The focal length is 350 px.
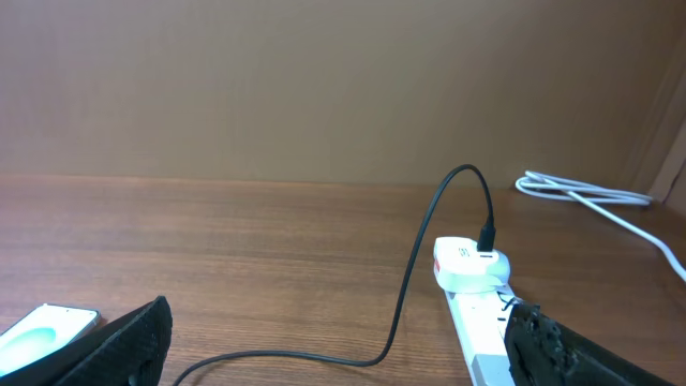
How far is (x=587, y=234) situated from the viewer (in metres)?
0.500

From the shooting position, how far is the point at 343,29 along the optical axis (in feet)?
1.767

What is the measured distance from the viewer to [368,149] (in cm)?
62.1

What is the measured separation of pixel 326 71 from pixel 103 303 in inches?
17.20

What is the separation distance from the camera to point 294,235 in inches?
18.96

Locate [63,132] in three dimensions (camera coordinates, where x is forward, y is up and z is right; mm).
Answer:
(619, 107, -496)

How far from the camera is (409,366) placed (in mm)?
296

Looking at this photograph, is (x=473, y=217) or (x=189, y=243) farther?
(x=473, y=217)

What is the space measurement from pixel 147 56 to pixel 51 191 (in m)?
0.285

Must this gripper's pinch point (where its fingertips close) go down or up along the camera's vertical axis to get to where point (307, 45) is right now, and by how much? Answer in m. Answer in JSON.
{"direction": "up", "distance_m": 0.267}

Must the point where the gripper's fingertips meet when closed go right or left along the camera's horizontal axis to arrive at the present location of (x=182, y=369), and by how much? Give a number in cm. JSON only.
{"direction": "left", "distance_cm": 13.1}

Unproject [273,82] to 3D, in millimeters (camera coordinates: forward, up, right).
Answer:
(575, 182, -109)

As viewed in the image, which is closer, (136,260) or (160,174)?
(136,260)

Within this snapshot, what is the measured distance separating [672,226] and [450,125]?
368 millimetres

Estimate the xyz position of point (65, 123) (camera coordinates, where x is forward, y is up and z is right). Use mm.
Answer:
(613, 121, -487)

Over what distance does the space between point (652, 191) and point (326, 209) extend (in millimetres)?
600

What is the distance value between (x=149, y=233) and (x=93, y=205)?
0.152m

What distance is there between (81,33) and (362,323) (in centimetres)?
61.4

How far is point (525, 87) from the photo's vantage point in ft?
1.872

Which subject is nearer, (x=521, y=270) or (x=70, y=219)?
(x=521, y=270)

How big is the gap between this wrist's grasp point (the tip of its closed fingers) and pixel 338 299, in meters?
0.285

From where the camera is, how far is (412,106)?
0.588 m

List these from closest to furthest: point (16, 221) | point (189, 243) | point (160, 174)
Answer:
point (189, 243) < point (16, 221) < point (160, 174)

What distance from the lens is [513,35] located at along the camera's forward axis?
538mm

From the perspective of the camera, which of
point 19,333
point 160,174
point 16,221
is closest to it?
point 19,333

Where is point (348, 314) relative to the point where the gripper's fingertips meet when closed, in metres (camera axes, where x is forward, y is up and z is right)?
(0.254, -0.088, 0.010)

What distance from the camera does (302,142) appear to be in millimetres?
617
